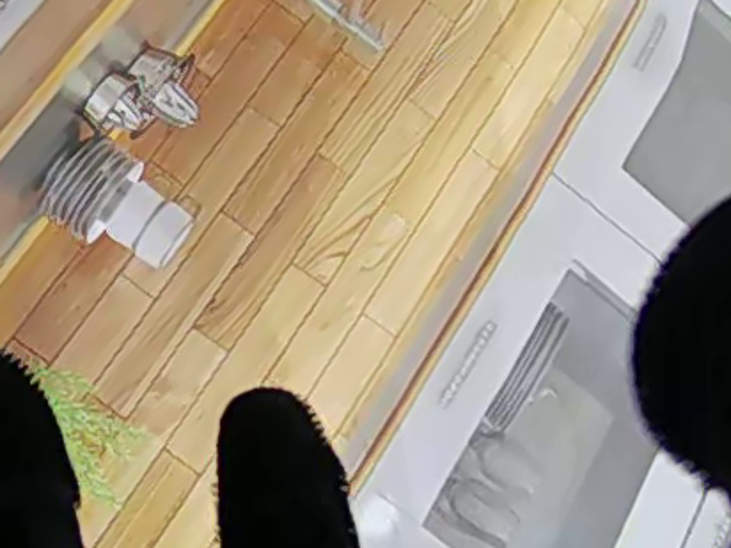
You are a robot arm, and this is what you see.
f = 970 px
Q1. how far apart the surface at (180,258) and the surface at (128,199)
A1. approx. 4.9 cm

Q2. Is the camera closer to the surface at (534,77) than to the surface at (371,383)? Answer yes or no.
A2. no

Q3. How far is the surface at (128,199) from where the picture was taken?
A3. approx. 59.1 cm

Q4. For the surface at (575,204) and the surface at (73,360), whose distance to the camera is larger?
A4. the surface at (575,204)

